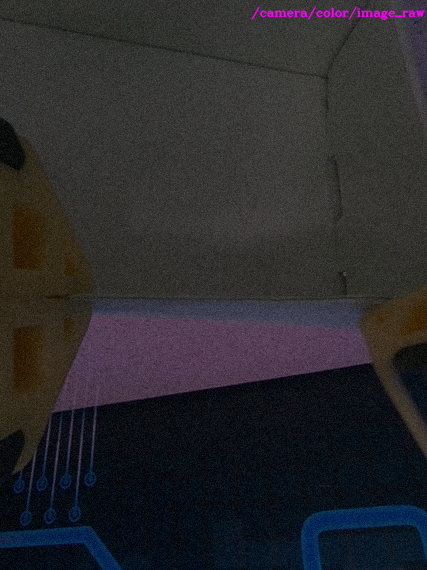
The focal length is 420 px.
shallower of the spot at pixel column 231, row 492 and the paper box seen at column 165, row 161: The paper box seen at column 165, row 161
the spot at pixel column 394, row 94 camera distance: 118 mm
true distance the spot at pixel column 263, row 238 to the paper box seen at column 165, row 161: 40 mm
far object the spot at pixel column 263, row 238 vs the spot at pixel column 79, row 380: The spot at pixel column 79, row 380
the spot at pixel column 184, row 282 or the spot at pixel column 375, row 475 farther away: The spot at pixel column 375, row 475
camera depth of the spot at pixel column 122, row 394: 513 mm
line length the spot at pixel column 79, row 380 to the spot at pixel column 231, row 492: 212 mm
